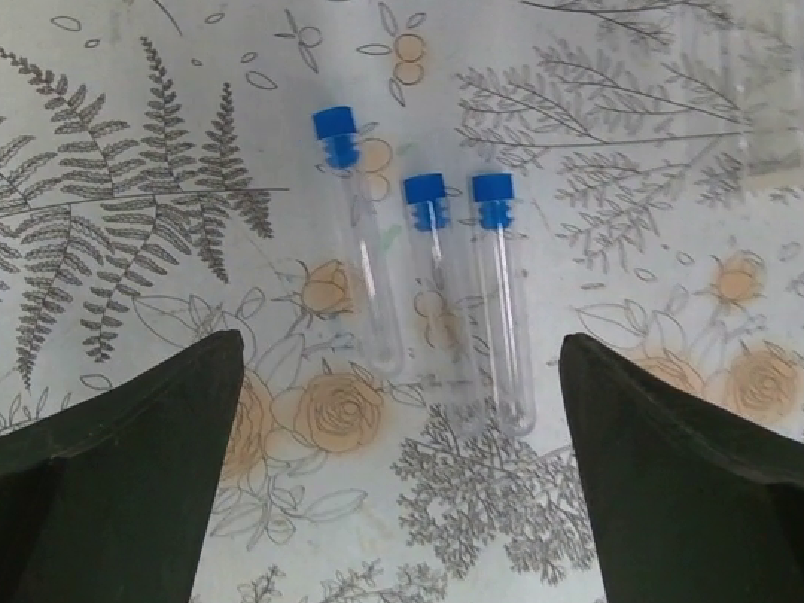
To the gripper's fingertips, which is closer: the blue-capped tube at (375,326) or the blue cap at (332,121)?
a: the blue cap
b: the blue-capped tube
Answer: b
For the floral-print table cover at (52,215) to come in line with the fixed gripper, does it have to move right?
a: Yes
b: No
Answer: a
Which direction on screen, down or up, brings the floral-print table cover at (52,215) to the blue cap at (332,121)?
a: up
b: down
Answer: a
